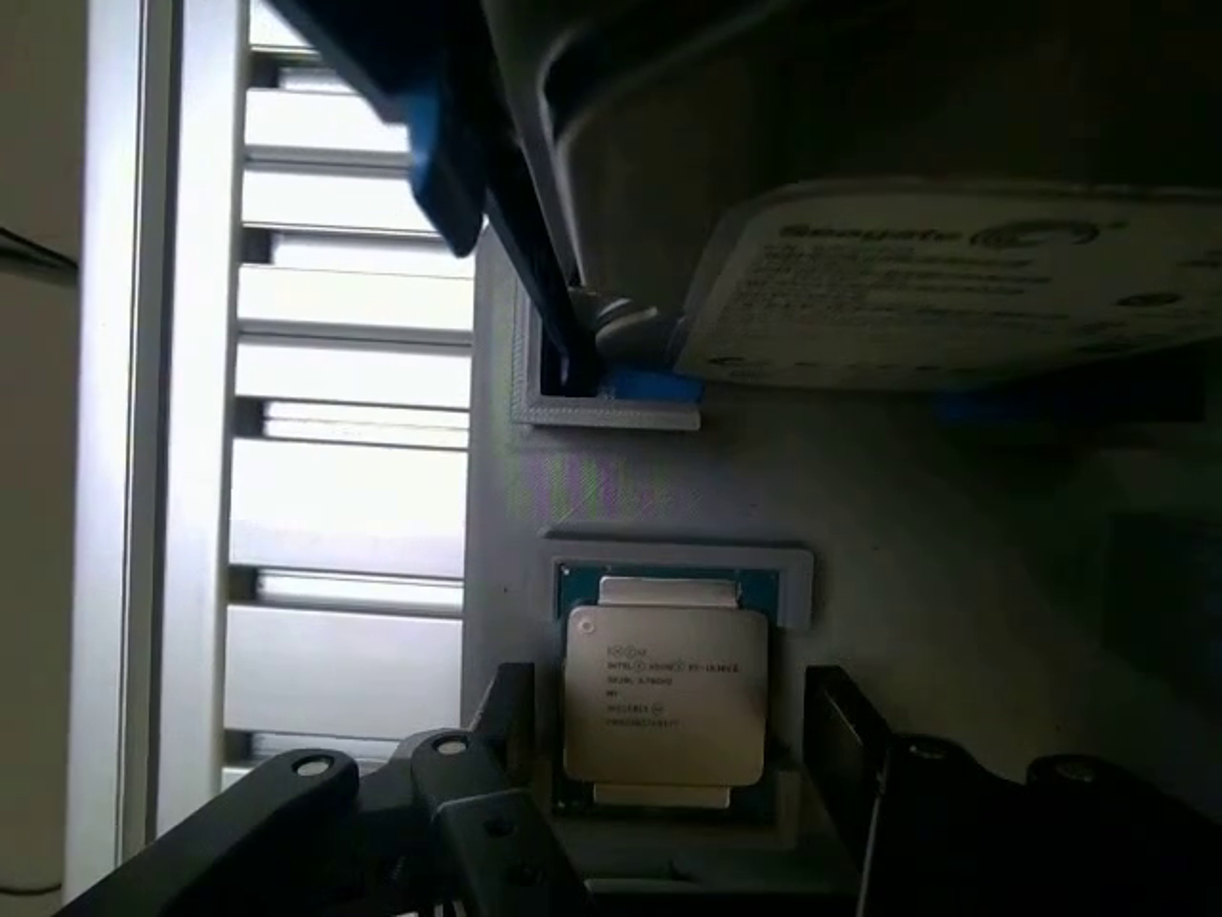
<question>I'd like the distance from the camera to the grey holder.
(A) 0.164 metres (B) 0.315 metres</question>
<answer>A</answer>
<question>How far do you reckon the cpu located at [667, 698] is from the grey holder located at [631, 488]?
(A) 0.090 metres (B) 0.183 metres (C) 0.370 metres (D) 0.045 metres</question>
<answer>D</answer>
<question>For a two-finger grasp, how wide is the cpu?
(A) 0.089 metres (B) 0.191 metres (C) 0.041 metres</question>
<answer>C</answer>
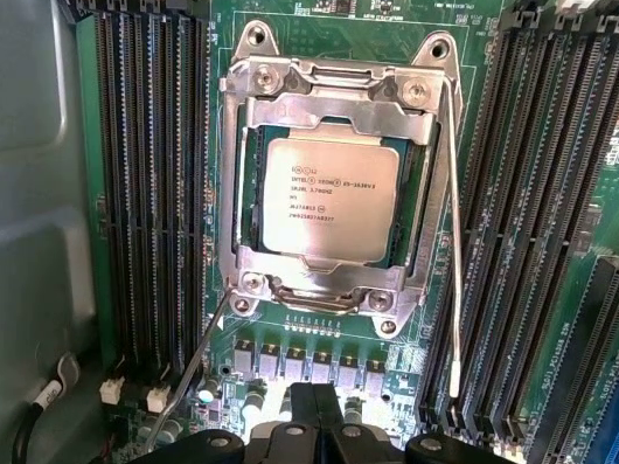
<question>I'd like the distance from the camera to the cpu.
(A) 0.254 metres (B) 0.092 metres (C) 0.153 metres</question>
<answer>C</answer>
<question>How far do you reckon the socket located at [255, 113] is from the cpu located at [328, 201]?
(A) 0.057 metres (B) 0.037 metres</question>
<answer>B</answer>
